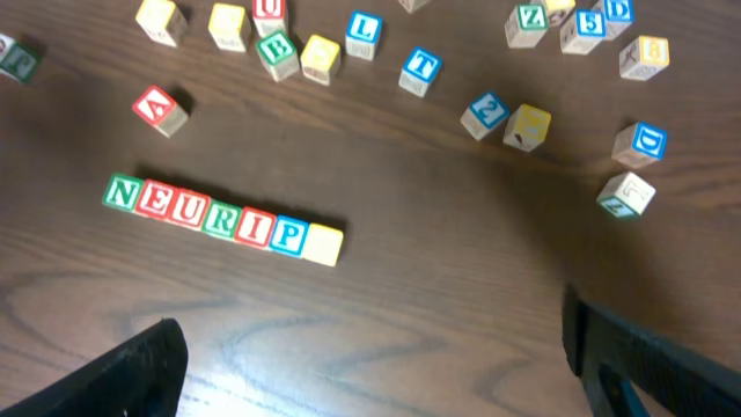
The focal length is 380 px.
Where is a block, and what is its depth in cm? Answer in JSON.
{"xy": [423, 64], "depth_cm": 36.1}
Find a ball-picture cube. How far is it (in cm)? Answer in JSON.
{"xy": [488, 111], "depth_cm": 35.5}
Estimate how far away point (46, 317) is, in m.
0.33
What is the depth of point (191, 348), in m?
0.33
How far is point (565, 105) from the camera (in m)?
0.40
